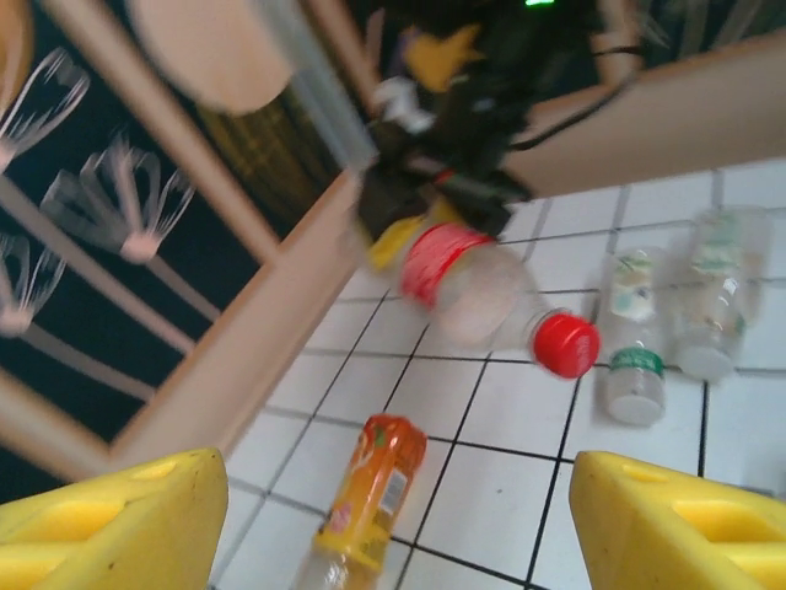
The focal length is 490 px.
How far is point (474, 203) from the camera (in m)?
0.31
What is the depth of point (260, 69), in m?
0.72
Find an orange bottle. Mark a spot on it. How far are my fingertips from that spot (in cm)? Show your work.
Where the fingertips would meet: pixel (397, 474), depth ≈ 9.4 cm
Orange bottle: pixel (369, 484), depth ≈ 40.1 cm
Ahead = object depth - fingertip depth = 40.1 - 9.4 = 30.7 cm
Right of the fingertips ≈ -1.9 cm
Down from the fingertips ≈ 12.1 cm
Straight-line distance = sqrt(ahead^2 + right^2 + down^2) = sqrt(30.7^2 + (-1.9)^2 + 12.1^2) = 33.1 cm
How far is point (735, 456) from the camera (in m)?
0.34
